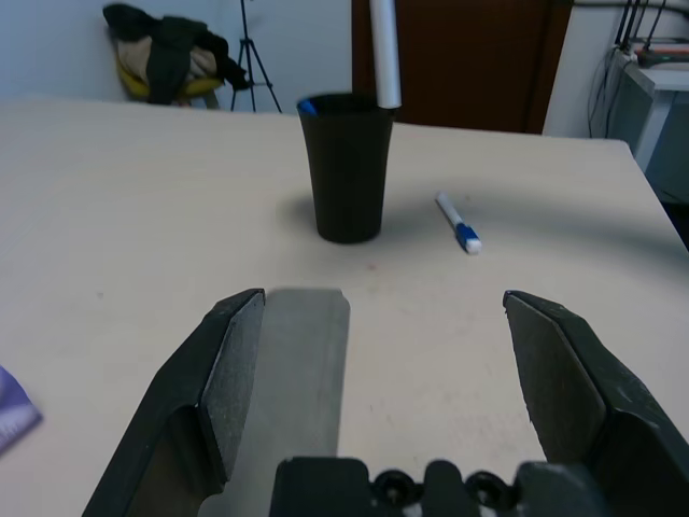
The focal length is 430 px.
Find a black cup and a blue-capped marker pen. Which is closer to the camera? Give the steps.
Black cup: at (346, 126), depth ~ 30.6 cm
Blue-capped marker pen: at (467, 237), depth ~ 35.9 cm
Comparison: 30.6 < 35.9
Closer: black cup
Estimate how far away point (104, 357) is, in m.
0.268
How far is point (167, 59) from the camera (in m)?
1.410
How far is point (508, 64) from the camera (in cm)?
178.0
